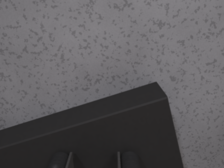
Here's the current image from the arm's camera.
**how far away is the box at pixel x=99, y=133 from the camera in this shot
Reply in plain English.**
The z-distance from the camera to the box at pixel x=99, y=133 is 10.2 cm.

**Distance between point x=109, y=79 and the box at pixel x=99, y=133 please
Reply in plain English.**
Straight-line distance, point x=109, y=79 to the box at pixel x=99, y=133: 3.4 cm.

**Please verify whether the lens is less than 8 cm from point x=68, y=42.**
No

